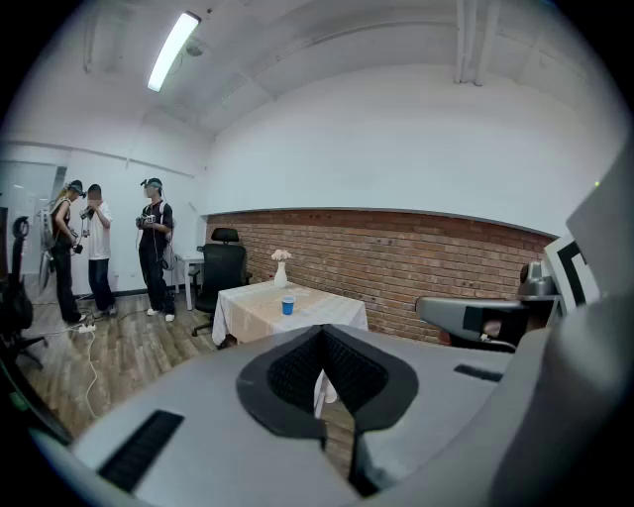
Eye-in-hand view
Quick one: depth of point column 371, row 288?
115 cm.
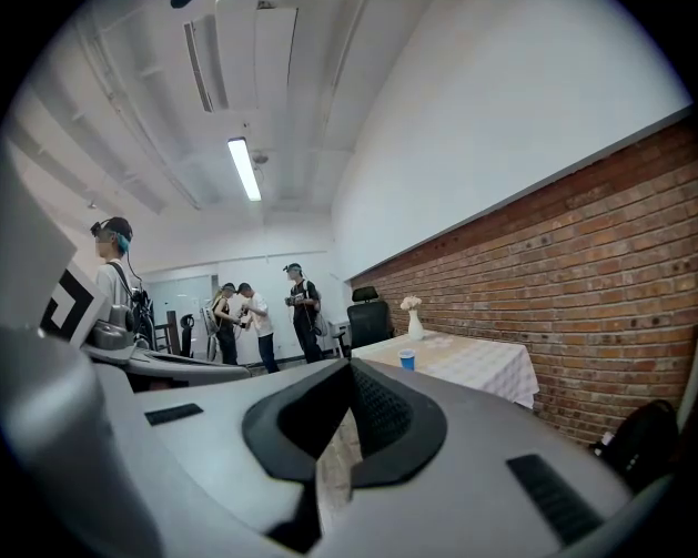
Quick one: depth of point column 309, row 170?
246 cm.
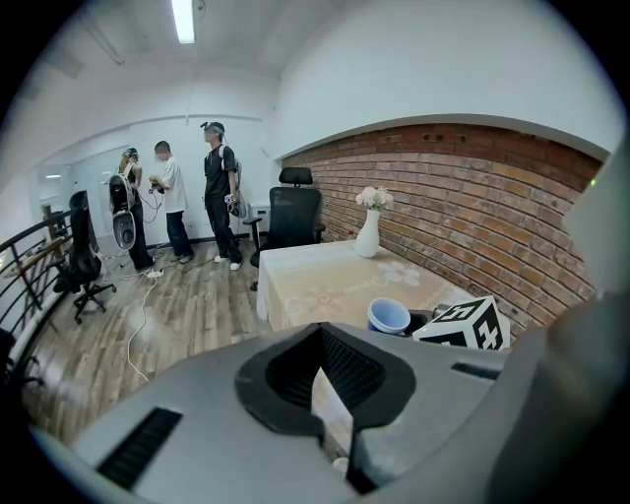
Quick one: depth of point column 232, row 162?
137 cm.
